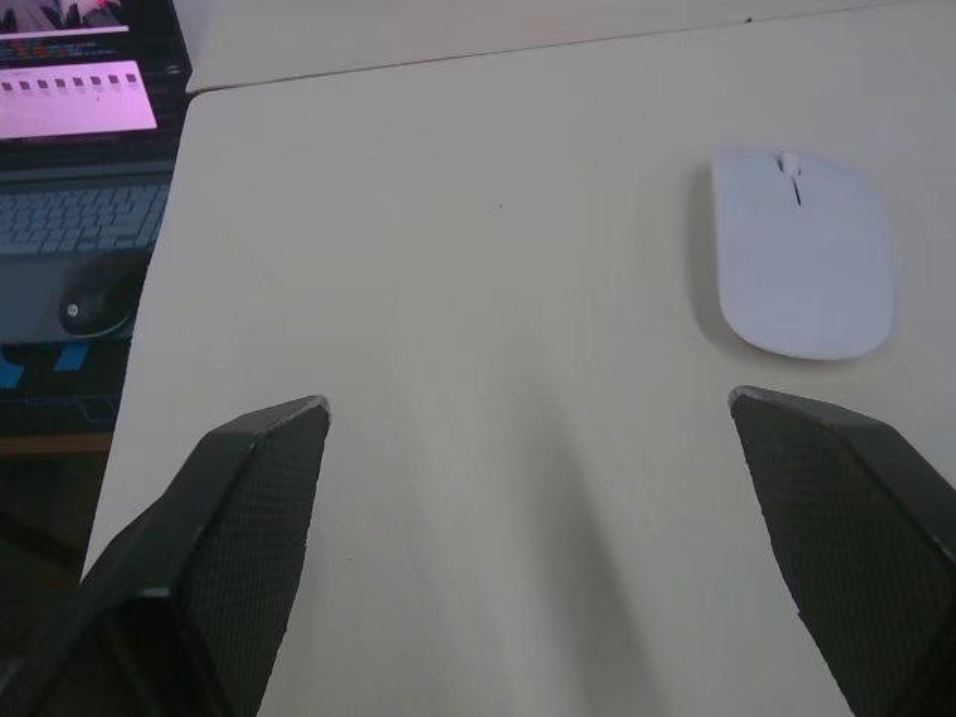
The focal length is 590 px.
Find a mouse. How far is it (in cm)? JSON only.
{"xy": [804, 262], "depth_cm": 19.5}
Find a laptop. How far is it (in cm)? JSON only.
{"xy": [94, 70], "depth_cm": 56.9}
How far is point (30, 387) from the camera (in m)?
0.47
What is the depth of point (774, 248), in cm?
19.9
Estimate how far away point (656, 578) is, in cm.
13.9
